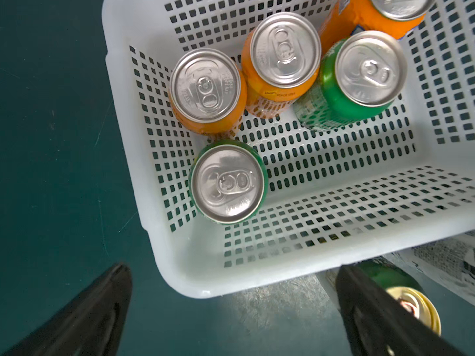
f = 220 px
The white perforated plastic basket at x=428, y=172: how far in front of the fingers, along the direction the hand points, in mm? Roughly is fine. 146 millimeters
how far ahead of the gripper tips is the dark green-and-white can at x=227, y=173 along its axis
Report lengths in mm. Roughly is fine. 78 millimeters
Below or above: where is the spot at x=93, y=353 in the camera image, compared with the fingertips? Below
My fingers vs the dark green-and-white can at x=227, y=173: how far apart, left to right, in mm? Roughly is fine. Left 5 millimeters
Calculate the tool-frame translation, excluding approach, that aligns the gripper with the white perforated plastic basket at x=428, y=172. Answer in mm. Right 215 millimeters, down 40 millimeters
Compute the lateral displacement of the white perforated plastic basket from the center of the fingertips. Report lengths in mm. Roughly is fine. Right 215 millimeters
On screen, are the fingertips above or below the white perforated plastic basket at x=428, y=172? Below
